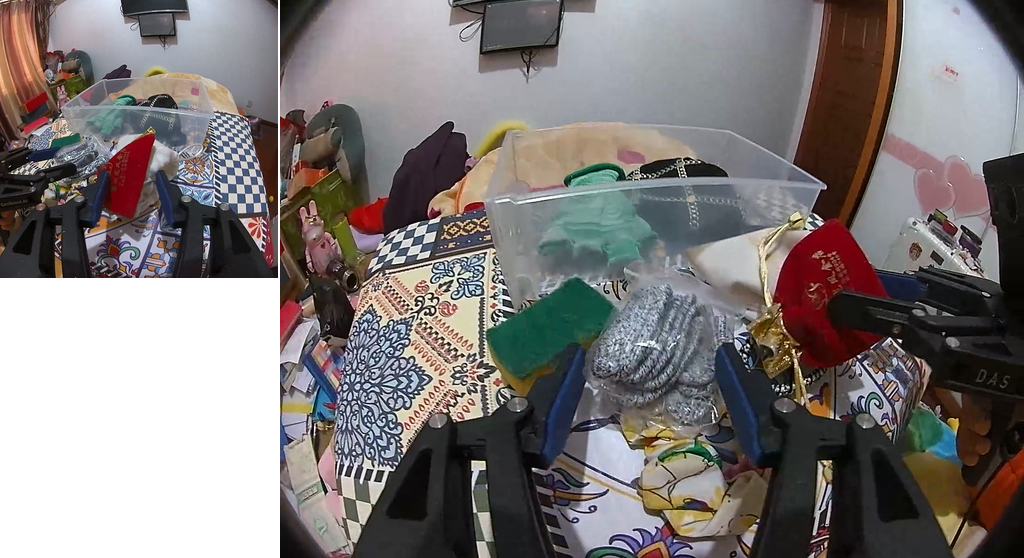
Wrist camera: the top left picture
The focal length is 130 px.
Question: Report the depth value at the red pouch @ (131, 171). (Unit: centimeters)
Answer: Approximately 10.7 cm

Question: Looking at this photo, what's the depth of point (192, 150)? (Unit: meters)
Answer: Approximately 0.191 m

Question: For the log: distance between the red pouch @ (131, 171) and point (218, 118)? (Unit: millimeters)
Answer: Approximately 254 mm

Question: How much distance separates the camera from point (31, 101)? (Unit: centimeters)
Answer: Approximately 81.0 cm

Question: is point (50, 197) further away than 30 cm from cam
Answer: No

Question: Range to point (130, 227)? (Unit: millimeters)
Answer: Approximately 122 mm

